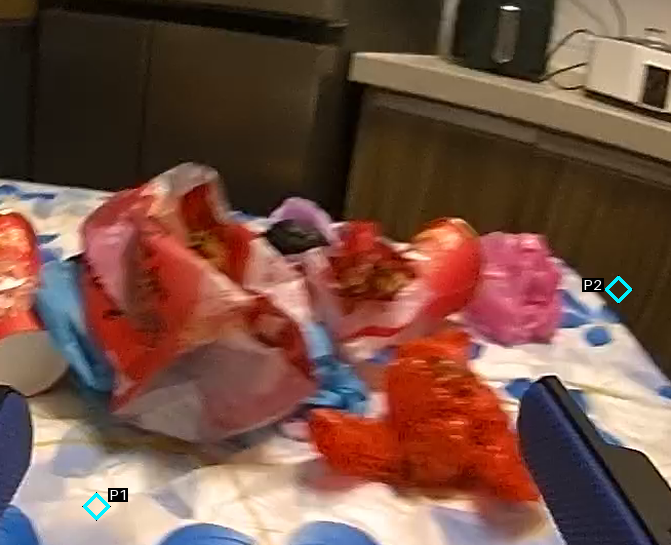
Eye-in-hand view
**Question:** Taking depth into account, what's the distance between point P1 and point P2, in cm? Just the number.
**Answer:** 95.8

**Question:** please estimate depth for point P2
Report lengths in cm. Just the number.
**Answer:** 99.9

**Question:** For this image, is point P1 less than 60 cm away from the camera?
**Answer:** Yes.

